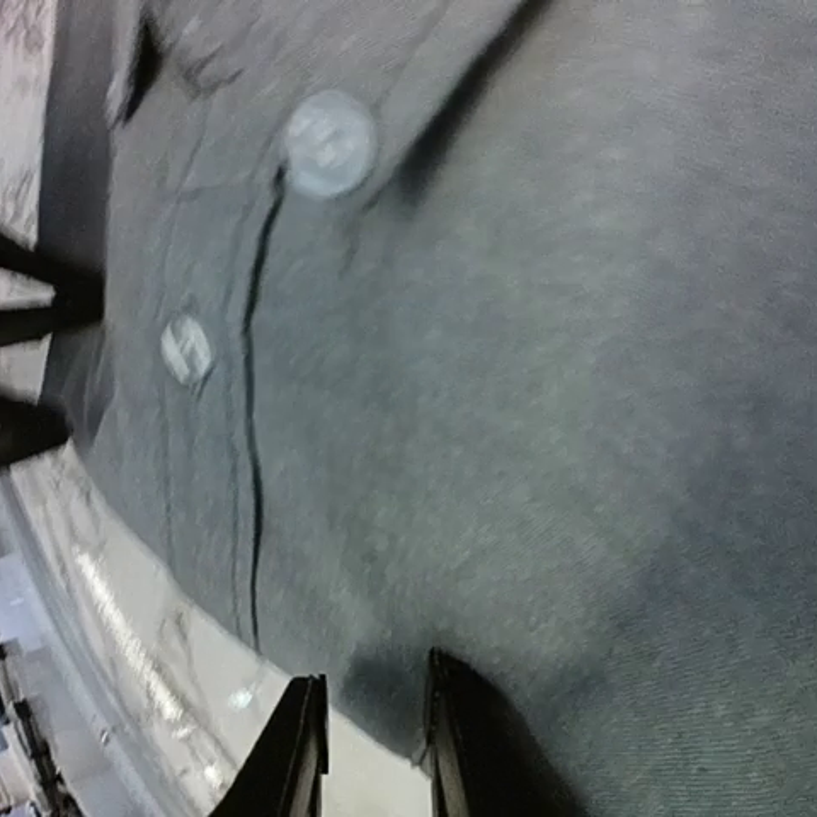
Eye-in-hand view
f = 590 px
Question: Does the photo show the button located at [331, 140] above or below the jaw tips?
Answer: above

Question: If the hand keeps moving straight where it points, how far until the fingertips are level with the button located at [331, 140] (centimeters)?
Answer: approximately 5.1 centimeters

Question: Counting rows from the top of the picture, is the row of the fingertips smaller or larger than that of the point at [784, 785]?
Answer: smaller

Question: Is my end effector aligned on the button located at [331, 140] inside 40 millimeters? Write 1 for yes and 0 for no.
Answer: 0

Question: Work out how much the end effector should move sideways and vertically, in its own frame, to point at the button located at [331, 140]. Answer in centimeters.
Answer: 0.7 centimeters to the left; 8.7 centimeters up

